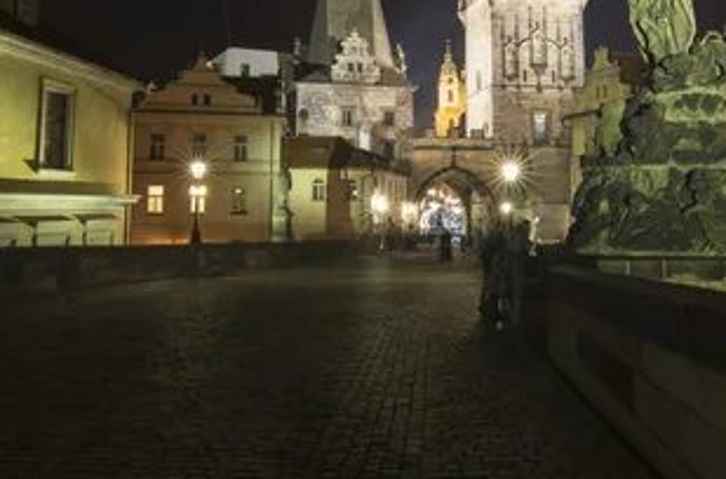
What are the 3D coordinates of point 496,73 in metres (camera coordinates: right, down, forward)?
(13.82, -17.06, 76.56)

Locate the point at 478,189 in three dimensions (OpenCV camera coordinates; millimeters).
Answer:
(11057, -4897, 72262)

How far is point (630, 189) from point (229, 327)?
6.71 metres

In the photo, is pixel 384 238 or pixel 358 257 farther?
pixel 384 238

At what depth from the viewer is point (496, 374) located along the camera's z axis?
8.97 metres

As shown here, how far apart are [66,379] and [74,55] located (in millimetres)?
22059

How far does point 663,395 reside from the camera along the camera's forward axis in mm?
5182

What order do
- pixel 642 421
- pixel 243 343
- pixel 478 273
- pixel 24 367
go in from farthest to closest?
pixel 478 273
pixel 243 343
pixel 24 367
pixel 642 421

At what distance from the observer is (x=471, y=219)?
76.7m

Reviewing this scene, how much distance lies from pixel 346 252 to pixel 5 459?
32567 mm

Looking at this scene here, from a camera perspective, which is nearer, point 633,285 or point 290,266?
point 633,285

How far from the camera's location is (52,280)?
17880mm

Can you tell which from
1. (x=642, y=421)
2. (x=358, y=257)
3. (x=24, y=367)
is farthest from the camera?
(x=358, y=257)

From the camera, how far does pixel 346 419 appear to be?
22.9 ft

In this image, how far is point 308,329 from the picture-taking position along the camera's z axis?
1252 centimetres

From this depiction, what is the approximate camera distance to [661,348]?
517 centimetres

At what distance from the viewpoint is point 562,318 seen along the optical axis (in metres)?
8.75

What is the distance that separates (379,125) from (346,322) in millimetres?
61879

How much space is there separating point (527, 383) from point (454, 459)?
279cm

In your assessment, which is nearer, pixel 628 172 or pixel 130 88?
pixel 628 172

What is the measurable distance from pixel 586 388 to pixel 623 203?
10.1 ft

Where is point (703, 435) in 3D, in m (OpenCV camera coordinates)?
(1.97, 1.12, 4.44)

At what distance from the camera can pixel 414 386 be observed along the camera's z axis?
27.4 feet
